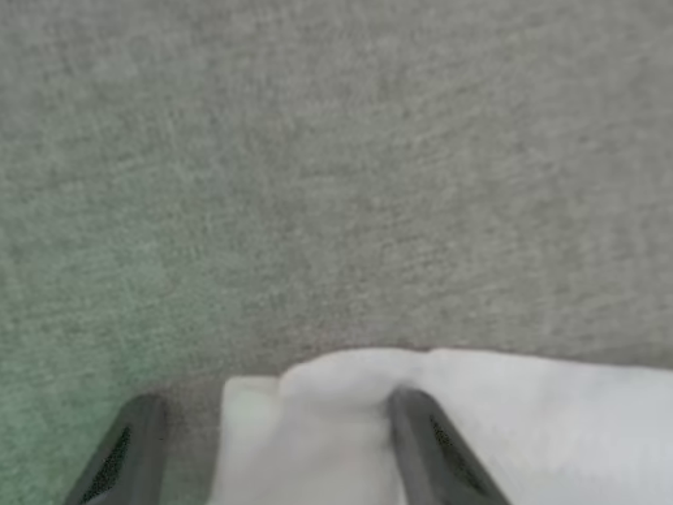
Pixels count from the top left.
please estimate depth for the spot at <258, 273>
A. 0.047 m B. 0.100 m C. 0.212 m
B
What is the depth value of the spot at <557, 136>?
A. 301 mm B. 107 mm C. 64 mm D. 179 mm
B
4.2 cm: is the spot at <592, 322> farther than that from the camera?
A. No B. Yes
B
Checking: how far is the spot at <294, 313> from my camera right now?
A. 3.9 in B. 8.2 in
A
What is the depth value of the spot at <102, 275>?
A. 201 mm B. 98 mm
B
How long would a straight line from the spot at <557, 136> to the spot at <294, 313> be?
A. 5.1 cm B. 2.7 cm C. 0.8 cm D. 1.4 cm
A
